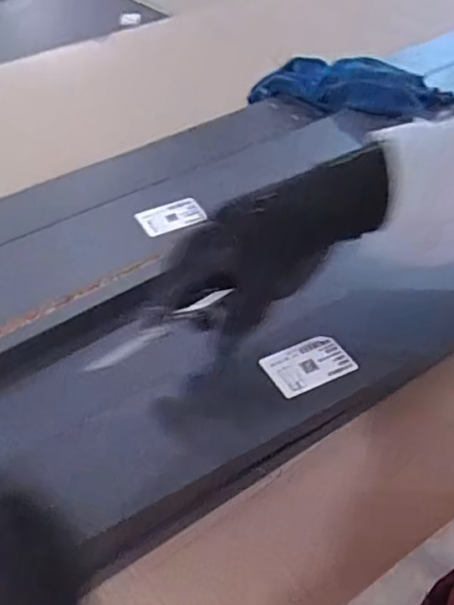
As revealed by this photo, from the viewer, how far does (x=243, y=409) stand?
357 mm

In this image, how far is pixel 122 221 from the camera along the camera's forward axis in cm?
59.6

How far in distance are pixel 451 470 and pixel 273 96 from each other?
537mm

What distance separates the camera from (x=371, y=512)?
1.194 feet

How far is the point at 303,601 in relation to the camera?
1.036 feet

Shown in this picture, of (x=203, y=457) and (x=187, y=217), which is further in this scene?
(x=187, y=217)

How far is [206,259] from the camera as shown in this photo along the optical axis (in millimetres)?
336

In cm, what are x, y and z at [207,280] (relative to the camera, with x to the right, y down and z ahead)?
(-1.3, -0.8, 34.2)

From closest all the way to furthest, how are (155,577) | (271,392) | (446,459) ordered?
(155,577)
(271,392)
(446,459)

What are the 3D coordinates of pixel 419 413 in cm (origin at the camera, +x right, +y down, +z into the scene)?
(15.2, 9.3, 42.4)

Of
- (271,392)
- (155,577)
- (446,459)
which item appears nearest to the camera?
(155,577)

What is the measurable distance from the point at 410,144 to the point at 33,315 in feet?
0.96

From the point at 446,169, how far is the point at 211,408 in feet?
0.65

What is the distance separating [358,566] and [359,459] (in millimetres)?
80

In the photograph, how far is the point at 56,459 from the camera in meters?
0.33

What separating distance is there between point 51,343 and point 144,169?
10.97 inches

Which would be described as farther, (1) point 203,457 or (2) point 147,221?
(2) point 147,221

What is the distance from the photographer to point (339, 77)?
2.311 feet

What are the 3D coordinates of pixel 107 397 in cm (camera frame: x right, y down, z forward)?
(-8.4, 7.0, 36.2)

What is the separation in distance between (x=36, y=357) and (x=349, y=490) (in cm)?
25.2

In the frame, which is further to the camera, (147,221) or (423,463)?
(147,221)

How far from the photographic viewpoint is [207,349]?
0.37 m

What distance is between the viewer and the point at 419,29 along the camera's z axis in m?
1.53
